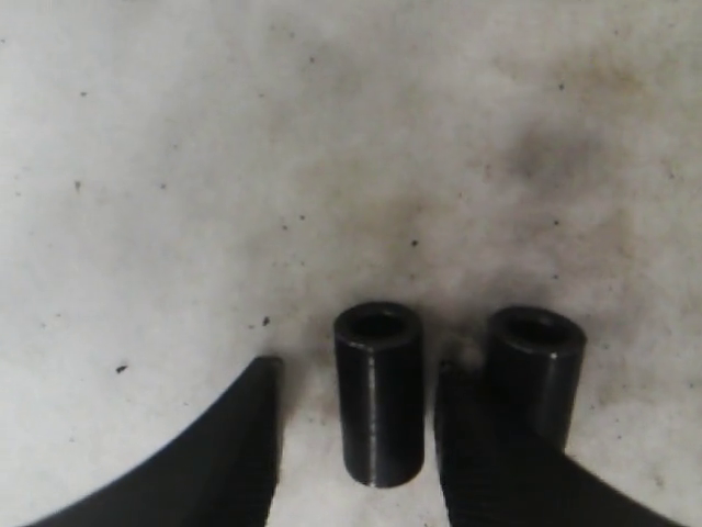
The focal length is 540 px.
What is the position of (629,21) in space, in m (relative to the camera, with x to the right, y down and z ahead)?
(0.048, -0.038, 0.094)

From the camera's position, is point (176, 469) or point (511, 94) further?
point (511, 94)

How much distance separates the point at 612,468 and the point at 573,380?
4.3 centimetres

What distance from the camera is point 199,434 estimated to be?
0.082 meters

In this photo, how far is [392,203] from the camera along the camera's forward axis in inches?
4.27

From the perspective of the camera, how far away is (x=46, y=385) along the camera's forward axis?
0.129m

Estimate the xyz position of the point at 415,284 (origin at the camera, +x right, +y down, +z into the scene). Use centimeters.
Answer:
(1.3, 1.0, 11.5)

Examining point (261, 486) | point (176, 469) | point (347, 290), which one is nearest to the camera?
point (176, 469)

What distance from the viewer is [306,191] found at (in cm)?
10.8

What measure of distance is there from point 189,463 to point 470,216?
0.221 feet

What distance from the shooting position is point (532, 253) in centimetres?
11.1

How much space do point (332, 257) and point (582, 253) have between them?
51 millimetres

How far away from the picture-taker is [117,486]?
0.223 feet

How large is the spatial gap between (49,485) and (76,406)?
28 mm

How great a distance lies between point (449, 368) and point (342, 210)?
3.8cm

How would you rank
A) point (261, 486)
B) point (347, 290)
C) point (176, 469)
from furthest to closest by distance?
point (347, 290), point (261, 486), point (176, 469)

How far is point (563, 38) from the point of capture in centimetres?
9.6

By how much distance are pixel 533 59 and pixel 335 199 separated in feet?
0.146

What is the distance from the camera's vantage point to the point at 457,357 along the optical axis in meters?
0.120

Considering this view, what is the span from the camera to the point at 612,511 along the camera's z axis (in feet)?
0.208

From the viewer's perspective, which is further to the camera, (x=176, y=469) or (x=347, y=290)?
(x=347, y=290)

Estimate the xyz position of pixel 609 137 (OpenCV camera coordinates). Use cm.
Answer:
(4.8, -1.9, 10.2)
